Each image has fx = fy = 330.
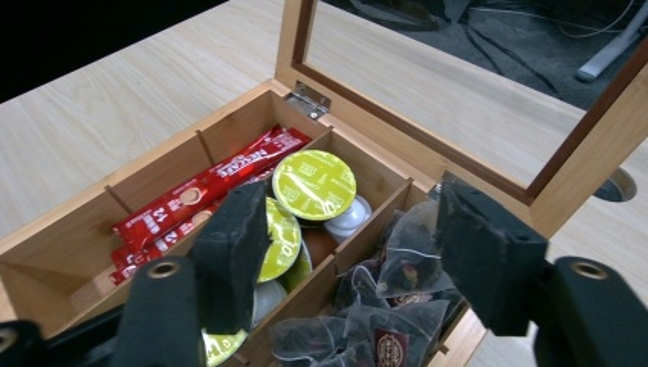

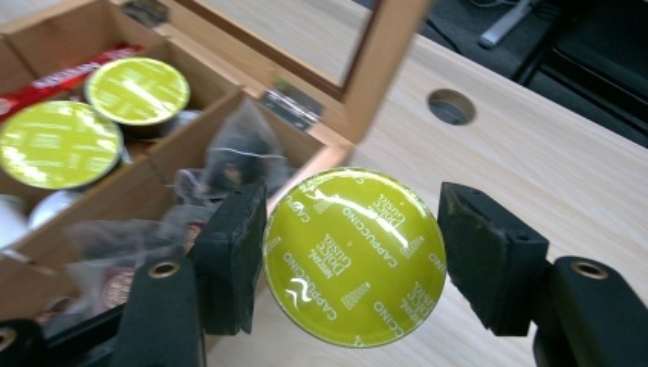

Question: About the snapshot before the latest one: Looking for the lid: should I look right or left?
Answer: right

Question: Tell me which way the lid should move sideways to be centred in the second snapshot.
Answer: right

